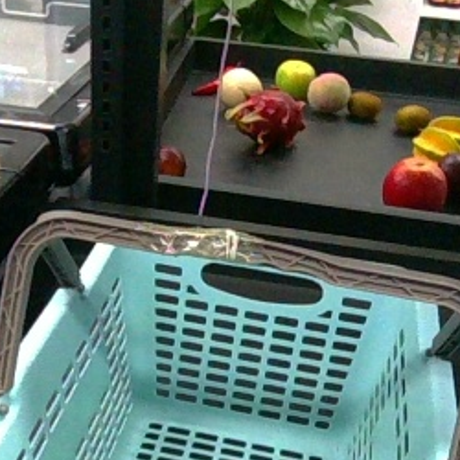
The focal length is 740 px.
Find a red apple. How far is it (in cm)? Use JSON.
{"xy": [414, 183], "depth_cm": 112.5}
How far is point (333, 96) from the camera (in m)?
1.482
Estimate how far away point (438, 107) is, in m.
1.567
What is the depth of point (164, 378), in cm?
72.0
